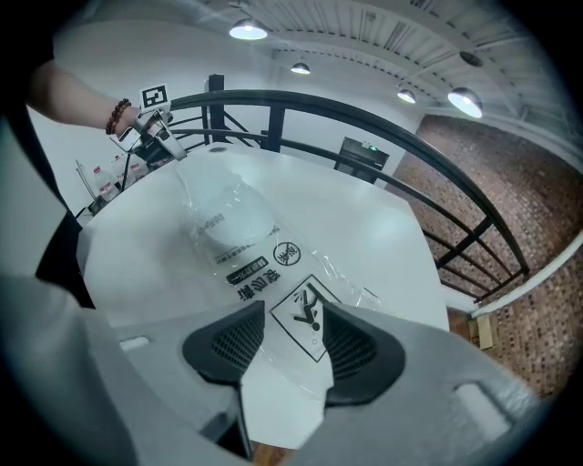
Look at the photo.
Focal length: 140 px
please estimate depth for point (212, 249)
Roughly 187 mm from the viewpoint.
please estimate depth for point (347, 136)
Roughly 3994 mm from the viewpoint.
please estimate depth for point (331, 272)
Roughly 193 mm from the viewpoint.
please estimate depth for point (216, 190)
Roughly 270 mm from the viewpoint.
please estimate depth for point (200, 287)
Roughly 150 mm from the viewpoint.
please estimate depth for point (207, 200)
Roughly 248 mm from the viewpoint.
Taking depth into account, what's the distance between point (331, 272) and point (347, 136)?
Around 5410 mm, point to point.
